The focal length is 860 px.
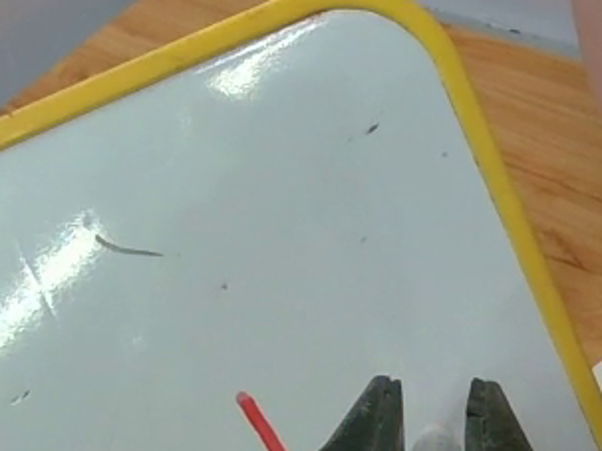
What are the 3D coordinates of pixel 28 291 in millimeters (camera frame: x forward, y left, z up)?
(186, 53, -14)

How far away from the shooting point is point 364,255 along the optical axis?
0.601 feet

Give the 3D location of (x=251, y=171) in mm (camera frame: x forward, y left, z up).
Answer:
(183, 9, 11)

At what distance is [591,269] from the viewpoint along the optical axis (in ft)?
1.349

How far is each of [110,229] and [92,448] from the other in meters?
0.046

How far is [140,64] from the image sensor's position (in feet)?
0.609

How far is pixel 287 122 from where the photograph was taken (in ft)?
0.596

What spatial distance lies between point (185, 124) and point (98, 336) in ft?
0.155

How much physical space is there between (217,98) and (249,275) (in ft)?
0.120

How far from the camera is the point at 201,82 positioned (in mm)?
183

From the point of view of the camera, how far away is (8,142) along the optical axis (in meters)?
0.185

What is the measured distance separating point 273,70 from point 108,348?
6.7 cm

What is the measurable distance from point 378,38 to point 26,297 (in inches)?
3.49

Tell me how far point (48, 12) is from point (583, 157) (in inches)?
18.40

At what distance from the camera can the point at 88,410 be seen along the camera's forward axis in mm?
188

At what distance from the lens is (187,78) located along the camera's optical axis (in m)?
0.184

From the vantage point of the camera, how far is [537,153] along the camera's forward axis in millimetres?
477

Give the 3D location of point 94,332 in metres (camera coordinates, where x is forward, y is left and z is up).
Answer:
(0.186, 0.041, -0.022)
